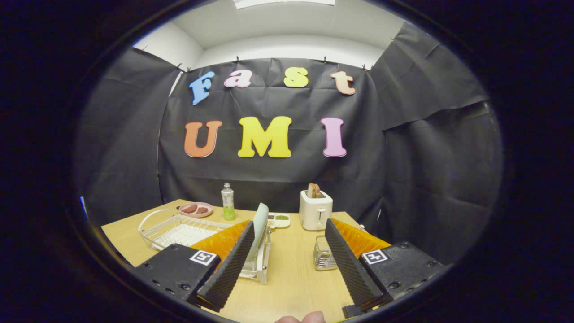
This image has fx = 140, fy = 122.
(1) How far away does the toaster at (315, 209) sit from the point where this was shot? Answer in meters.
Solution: 0.562 meters
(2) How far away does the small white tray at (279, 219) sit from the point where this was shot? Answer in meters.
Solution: 0.685 meters
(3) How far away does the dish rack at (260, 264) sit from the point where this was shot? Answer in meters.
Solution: 0.235 meters
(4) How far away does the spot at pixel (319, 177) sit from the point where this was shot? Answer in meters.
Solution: 0.941 meters
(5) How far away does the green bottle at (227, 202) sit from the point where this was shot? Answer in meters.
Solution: 0.629 meters
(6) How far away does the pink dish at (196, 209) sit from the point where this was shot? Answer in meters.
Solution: 0.650 meters
